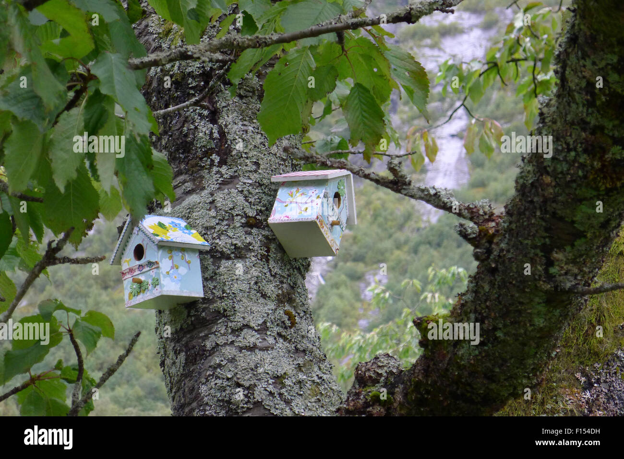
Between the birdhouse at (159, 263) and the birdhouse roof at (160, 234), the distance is 0.05 m.
